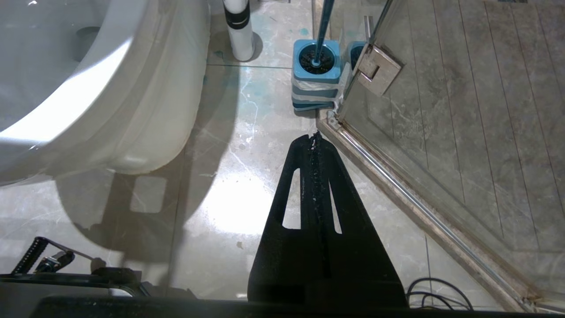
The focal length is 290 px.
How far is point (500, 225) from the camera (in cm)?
50.3
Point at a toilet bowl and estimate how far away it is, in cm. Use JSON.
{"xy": [103, 58], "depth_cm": 24.6}
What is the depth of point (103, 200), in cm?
66.7
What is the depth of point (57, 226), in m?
0.647
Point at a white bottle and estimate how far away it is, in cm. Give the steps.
Position in the image: (240, 44)
Endpoints: (228, 31), (251, 28)
Size in pixels = √((251 - 228)² + (31 - 28)²) = 23 px
Real size ≈ 5.6 cm
Distance = focal length · real size / size in pixels = 290 · 5.6 / 23 = 70.6 cm
